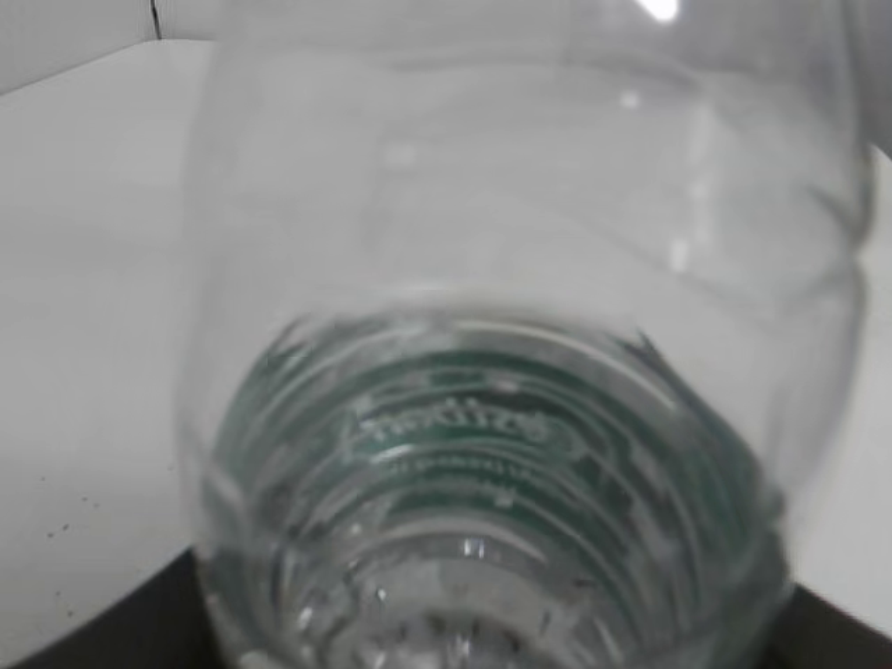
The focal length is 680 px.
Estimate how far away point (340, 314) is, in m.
0.261
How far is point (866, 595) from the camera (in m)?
0.164
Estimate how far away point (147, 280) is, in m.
0.278
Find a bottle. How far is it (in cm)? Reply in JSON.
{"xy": [516, 278], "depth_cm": 29.0}
